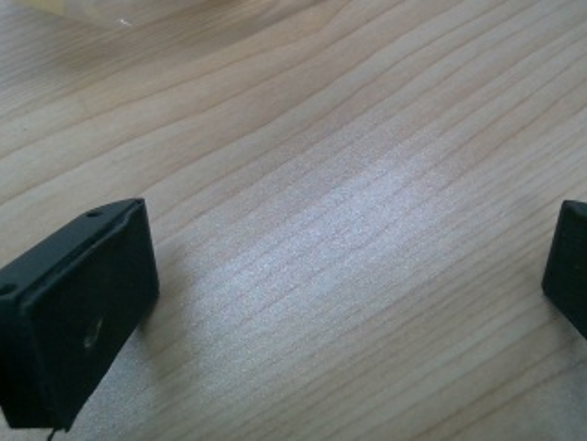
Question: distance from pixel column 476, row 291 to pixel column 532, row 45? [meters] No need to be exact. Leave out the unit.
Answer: 0.09

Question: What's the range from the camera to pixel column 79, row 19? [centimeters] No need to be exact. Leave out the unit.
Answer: 13

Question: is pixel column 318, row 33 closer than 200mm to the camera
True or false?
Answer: True.

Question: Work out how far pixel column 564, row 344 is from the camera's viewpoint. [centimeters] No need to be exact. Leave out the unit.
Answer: 9

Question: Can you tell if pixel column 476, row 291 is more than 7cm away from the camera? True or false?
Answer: True.

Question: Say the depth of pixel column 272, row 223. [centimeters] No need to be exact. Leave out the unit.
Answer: 10

